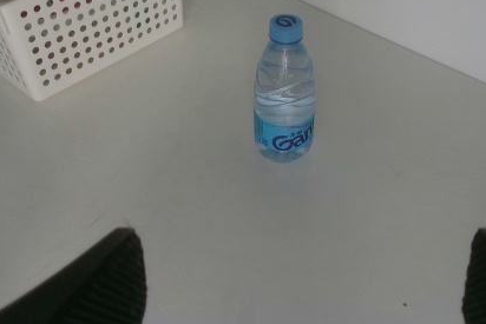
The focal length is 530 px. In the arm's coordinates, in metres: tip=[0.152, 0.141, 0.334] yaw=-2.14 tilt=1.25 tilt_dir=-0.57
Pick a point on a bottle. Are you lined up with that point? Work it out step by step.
Bottle: pixel (284, 79)
Where the gripper would land if lowered straight down: below the picture
Gap right in the picture ≈ -0.001 m
Gap up in the picture ≈ 0.349 m
Picture right, in the arm's axes = (cos(yaw), sin(yaw)) = (cos(-2.14), sin(-2.14)) = (-0.539, -0.842)
Picture up, in the arm's axes = (-sin(yaw), cos(yaw)) = (0.842, -0.539)
Move = gap right * picture right + gap up * picture up = -0.001 * (-0.539, -0.842) + 0.349 * (0.842, -0.539) = (0.294, -0.187) m
Target = tip + move = (0.152, 0.141) + (0.294, -0.187) = (0.446, -0.046) m
Distance to move = sqrt(0.294^2 + (-0.187)^2) = 0.348 m
Lined up (within 0.02 m)? 0.348 >= 0.02, so no
